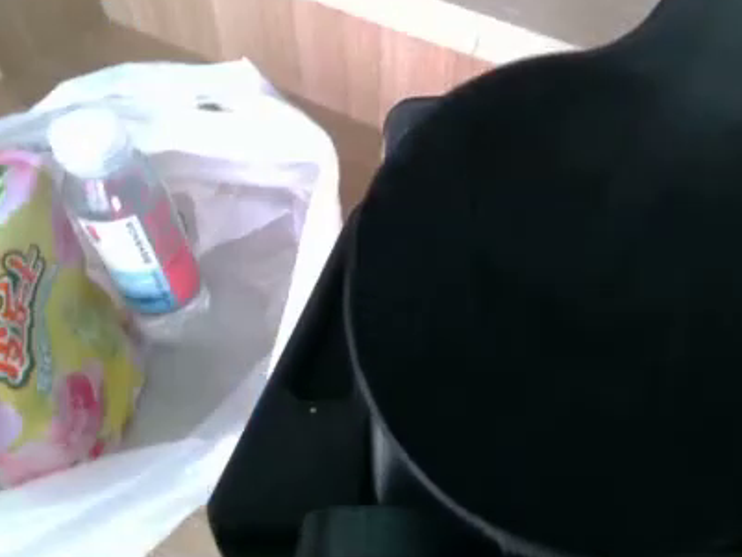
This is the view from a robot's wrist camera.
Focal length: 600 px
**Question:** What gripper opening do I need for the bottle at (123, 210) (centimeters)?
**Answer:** 5 centimeters.

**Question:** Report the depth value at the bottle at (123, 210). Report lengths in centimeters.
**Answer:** 36 centimeters.

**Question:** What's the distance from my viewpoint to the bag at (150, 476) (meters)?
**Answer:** 0.32 meters.

